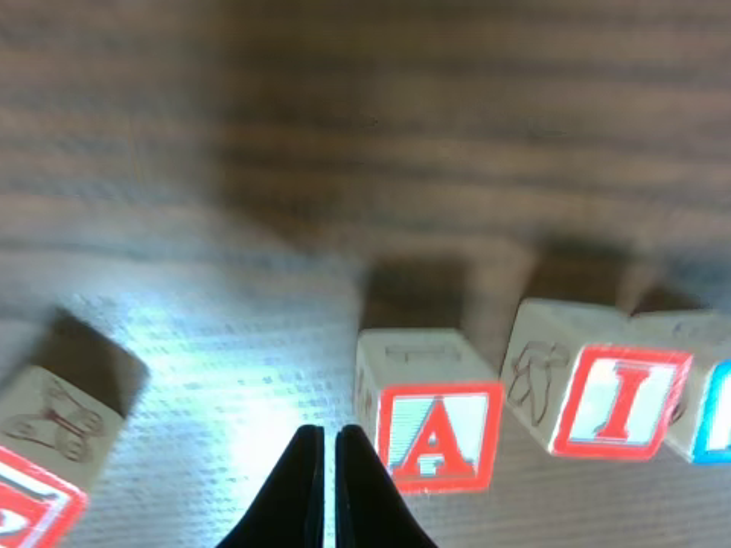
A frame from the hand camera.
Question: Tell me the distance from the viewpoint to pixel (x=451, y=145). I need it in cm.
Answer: 12.8 cm

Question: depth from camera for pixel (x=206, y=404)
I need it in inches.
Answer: 5.4 in

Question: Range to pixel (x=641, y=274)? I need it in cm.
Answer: 14.9 cm

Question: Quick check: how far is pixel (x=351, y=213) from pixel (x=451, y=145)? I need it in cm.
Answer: 3.1 cm

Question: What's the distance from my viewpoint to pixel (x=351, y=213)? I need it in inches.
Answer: 5.0 in

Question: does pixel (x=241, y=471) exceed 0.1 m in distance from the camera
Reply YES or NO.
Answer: YES

